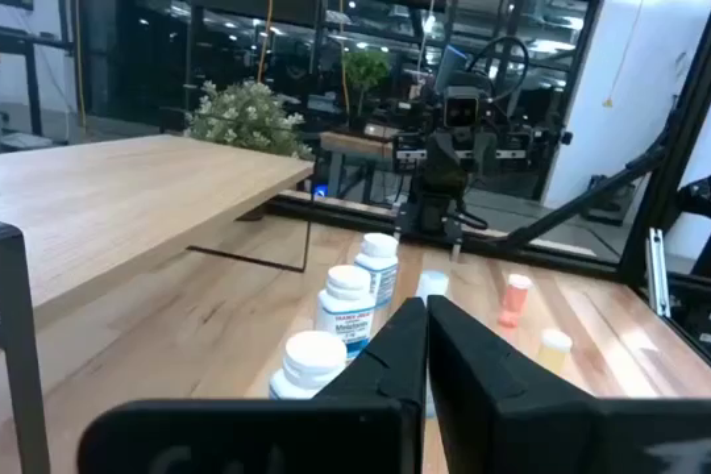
Q1. Distance from the end of the fingers to the small bottle at (346,300), please. Roughly is fine.
A1. approx. 0.28 m

Q2. how far forward along the gripper's pointing direction is the white cap at (378,245) relative to the finger tips
Roughly is fine.
A2. approx. 0.36 m

Q3. Need the left-right offset of the white cap at (378,245) wrt the fingertips. Roughly is fine.
A3. 0.02 m left

